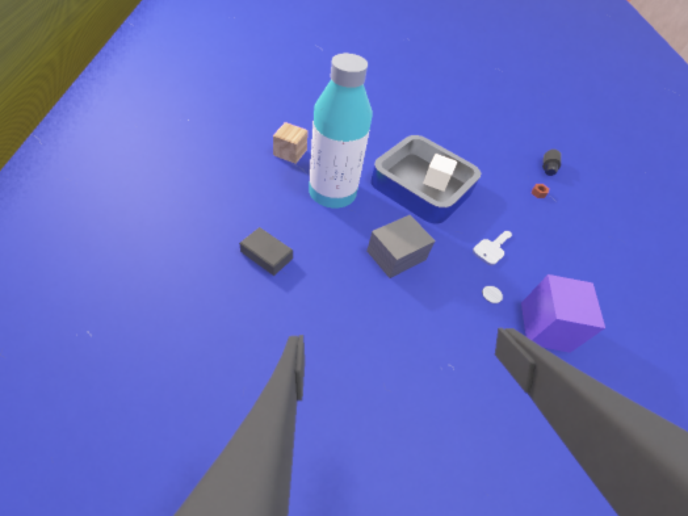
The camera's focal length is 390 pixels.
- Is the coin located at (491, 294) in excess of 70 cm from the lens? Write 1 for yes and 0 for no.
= 0
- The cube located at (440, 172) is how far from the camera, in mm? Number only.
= 442
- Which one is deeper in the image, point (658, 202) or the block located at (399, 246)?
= point (658, 202)
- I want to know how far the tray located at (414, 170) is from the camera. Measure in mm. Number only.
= 476
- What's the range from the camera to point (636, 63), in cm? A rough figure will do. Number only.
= 74
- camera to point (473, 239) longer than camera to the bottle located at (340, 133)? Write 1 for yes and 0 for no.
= 1
